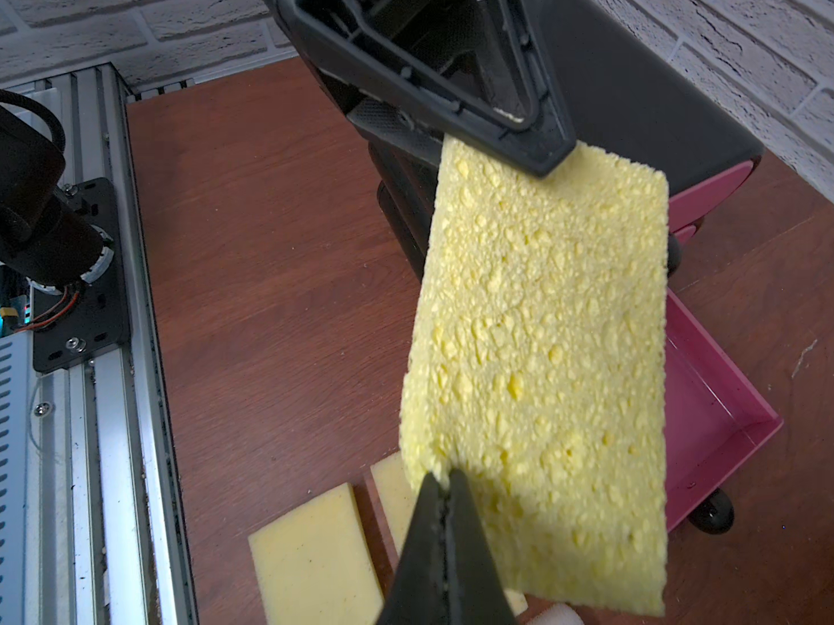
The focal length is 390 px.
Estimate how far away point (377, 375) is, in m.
0.330
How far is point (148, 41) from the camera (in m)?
0.513
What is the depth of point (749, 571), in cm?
27.7
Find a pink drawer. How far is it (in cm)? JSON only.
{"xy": [712, 402], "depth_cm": 33.1}
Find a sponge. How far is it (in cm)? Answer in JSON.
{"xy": [541, 350], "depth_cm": 10.3}
